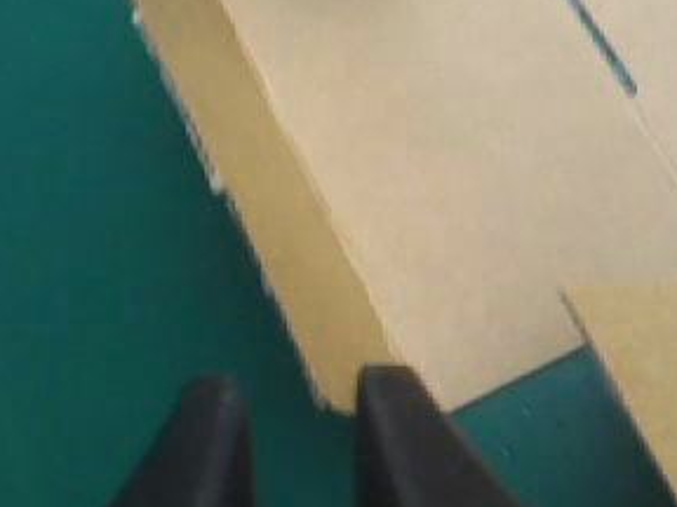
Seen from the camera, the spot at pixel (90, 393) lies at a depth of 394 mm.
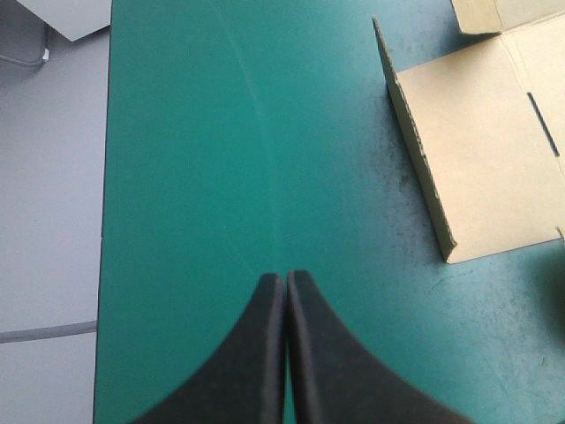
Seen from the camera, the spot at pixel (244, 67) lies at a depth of 455 mm.
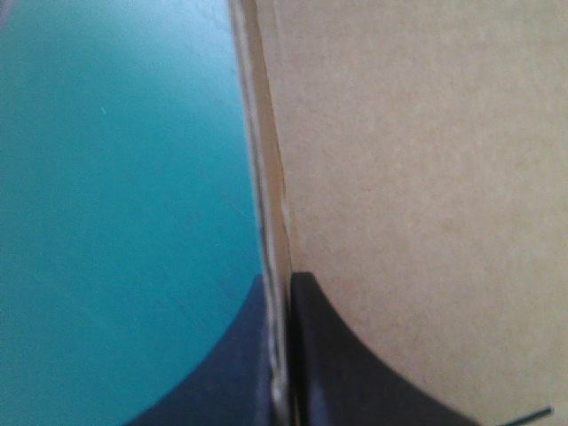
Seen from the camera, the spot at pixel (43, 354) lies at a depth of 406 mm.
